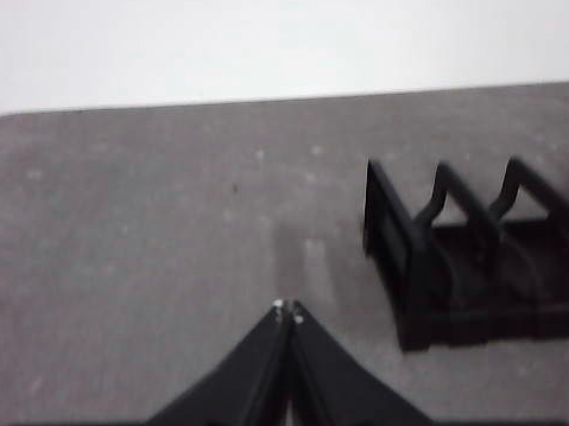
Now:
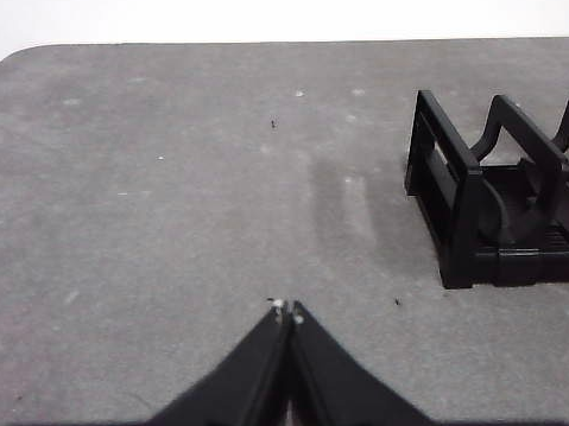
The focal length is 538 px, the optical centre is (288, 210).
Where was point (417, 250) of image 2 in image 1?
[376, 314]
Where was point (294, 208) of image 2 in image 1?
[256, 275]
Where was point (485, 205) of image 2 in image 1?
[436, 267]
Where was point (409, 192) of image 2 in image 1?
[366, 254]
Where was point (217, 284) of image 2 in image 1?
[183, 362]
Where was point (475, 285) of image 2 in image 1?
[432, 347]
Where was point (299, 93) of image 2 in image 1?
[260, 154]
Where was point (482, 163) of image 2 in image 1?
[434, 224]
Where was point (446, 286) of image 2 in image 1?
[403, 350]
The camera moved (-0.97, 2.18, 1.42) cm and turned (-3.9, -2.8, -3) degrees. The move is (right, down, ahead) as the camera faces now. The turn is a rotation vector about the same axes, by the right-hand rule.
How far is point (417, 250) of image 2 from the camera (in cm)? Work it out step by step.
Same point in image 1: (376, 314)
Lens distortion: small
With the camera's turn undone = (376, 314) rotated by (3.9, 2.8, 3) degrees = (397, 282)
Parallax in y = 282 - 250 = 32 px
Pixels from centre = 282 - 210 = 72 px
Depth = (focal length · move down - pixels from centre · move ahead) / parallax = (538 · 2.18 - 72 · 1.42) / 32 = (1172.84 - 102.24) / 32 = 1070.6 / 32 = 33.5 cm
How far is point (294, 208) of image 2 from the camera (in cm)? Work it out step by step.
Same point in image 1: (256, 275)
Lens distortion: small
With the camera's turn undone = (256, 275) rotated by (3.9, 2.8, 3) degrees = (280, 237)
Parallax in y = 237 - 208 = 29 px
Pixels from centre = 237 - 210 = 27 px
Depth = (focal length · move down - pixels from centre · move ahead) / parallax = (538 · 2.18 - 27 · 1.42) / 29 = (1172.84 - 38.34) / 29 = 1134.5 / 29 = 39.1 cm
